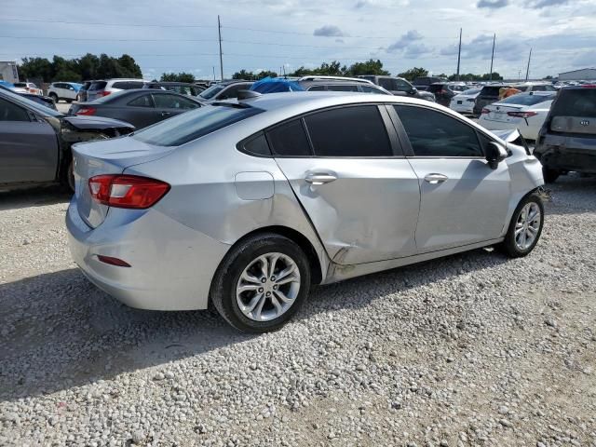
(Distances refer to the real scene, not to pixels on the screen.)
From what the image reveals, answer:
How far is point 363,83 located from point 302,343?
11.6 metres

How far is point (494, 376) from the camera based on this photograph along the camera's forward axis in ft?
9.74

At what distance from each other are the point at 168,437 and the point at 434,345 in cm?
178

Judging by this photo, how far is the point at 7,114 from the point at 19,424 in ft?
18.2

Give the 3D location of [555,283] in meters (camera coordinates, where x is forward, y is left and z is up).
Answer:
(4.34, -2.26, -0.53)

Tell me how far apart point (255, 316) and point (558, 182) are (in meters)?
7.65

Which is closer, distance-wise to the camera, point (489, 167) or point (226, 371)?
point (226, 371)

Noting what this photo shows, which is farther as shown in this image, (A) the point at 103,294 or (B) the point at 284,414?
(A) the point at 103,294

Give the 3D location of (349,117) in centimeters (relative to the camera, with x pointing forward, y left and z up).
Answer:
(364, -38, 78)

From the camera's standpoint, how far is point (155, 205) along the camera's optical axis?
9.31ft

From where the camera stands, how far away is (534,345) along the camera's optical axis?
3318mm

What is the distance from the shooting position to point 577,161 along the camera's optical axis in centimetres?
755

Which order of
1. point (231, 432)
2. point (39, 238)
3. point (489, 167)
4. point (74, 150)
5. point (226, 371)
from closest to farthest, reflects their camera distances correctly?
point (231, 432)
point (226, 371)
point (74, 150)
point (489, 167)
point (39, 238)

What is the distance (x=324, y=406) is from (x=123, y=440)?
103 centimetres

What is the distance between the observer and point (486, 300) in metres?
3.96

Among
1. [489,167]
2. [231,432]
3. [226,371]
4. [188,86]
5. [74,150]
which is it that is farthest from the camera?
[188,86]

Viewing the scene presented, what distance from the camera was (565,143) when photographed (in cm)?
761

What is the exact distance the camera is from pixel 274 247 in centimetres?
320

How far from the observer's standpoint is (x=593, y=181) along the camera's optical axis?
361 inches

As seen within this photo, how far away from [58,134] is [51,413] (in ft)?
17.2

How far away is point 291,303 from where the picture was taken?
3.41m

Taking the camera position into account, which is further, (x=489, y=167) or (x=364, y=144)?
(x=489, y=167)

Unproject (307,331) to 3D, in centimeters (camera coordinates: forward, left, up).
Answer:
(343, -7, -75)
